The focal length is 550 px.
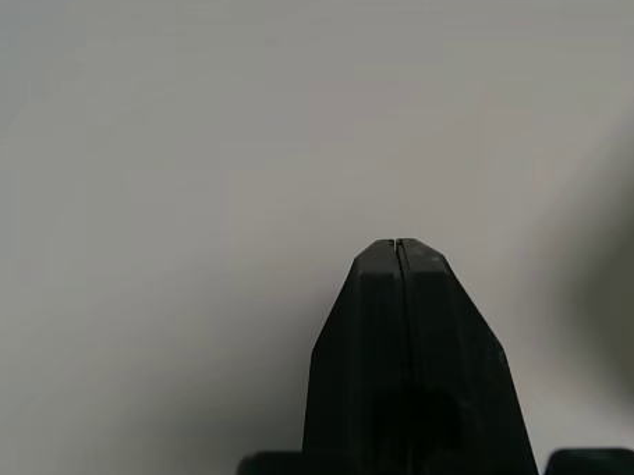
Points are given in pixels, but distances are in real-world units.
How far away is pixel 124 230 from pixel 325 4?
0.12 m

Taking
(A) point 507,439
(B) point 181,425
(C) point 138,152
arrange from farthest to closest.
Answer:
(C) point 138,152, (B) point 181,425, (A) point 507,439

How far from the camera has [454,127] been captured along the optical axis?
0.19m

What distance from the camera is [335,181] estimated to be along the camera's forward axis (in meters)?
0.18

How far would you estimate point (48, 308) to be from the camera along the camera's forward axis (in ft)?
0.56

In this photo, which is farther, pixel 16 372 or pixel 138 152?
pixel 138 152

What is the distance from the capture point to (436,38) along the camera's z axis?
0.21m

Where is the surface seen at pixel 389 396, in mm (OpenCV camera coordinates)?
(10, 21, 74)

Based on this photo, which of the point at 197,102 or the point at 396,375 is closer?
the point at 396,375

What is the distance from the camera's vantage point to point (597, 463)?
5.9 centimetres

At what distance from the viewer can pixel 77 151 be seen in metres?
0.20

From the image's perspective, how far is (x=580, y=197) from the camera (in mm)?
174

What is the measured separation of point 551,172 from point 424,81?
5.7 cm

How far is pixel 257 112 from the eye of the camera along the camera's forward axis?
0.20 meters

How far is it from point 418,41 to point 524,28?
0.04m

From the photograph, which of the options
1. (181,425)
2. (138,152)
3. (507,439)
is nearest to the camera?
(507,439)

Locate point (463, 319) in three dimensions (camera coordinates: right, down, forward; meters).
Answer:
(0.023, 0.013, 0.086)

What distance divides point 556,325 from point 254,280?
0.09 m

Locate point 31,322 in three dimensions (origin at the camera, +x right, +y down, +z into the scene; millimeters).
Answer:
(-85, 25, 169)

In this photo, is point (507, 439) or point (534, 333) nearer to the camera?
point (507, 439)

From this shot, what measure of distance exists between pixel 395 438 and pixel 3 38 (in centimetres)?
23.9

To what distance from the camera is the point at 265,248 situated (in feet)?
0.57

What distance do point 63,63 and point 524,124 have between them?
0.18 metres
